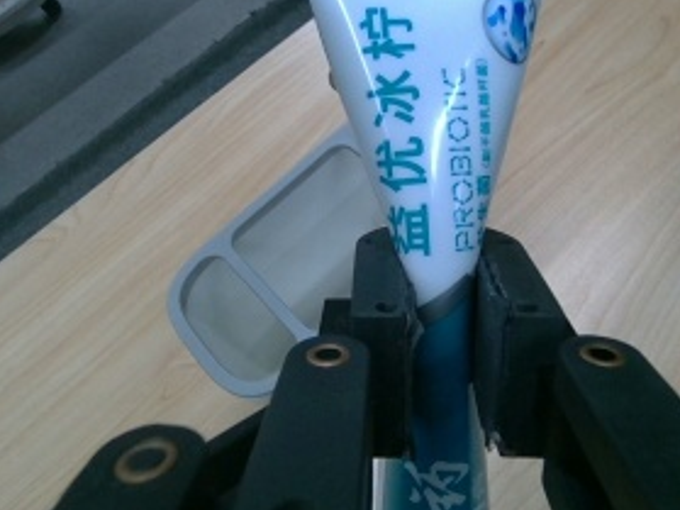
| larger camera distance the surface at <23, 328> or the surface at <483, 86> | surface at <23, 328> |
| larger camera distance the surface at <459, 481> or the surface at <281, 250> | surface at <281, 250> |
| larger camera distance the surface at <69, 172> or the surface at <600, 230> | surface at <69, 172> |
